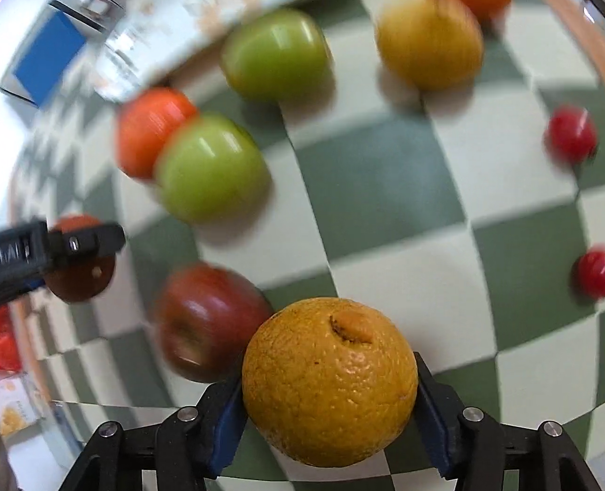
<question>I need to know which of pixel x=308, y=192 and pixel x=199, y=358 is farther from the camera.
A. pixel x=308, y=192
B. pixel x=199, y=358</question>
<answer>A</answer>
<question>Quick one: depth of pixel x=106, y=277?
A. 2.6 cm
B. 12.3 cm
C. 5.6 cm
D. 26.7 cm</question>
<answer>B</answer>
<question>What is the distance between the camera and pixel x=534, y=466?
A. 2.0 cm
B. 1.0 cm
C. 3.9 cm</question>
<answer>C</answer>
<question>What is the Euclidean distance between pixel x=199, y=358 and pixel x=534, y=466?
A. 2.9 cm
B. 13.5 cm
C. 6.3 cm</question>
<answer>B</answer>
<question>Pixel x=445, y=462 and pixel x=443, y=331: which is further from the camera?
A. pixel x=445, y=462
B. pixel x=443, y=331</question>
<answer>B</answer>
<question>What's the depth to pixel x=328, y=186?
A. 23.8 cm
B. 15.6 cm
C. 10.2 cm
D. 6.7 cm</question>
<answer>B</answer>
<question>Judging from the image, how far is pixel x=328, y=186 from pixel x=445, y=462?
A. 13.8 cm
B. 7.4 cm
C. 25.6 cm
D. 4.0 cm</question>
<answer>A</answer>
<question>Pixel x=106, y=277 from pixel x=443, y=331, distance?
A. 32.2 cm
B. 58.1 cm
C. 9.9 cm
D. 17.8 cm</question>
<answer>D</answer>
